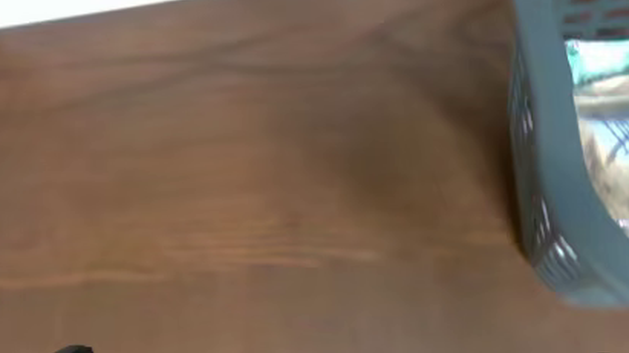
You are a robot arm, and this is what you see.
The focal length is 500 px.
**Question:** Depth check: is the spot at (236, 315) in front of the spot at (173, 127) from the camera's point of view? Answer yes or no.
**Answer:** yes

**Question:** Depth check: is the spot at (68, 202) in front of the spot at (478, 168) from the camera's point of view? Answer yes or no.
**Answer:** no

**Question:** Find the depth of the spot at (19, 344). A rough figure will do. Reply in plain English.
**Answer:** Roughly 20 inches.

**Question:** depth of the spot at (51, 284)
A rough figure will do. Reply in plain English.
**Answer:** Somewhere near 21 inches.

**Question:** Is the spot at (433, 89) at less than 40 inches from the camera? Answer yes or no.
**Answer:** yes

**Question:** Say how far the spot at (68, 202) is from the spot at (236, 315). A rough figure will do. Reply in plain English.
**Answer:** approx 9 inches

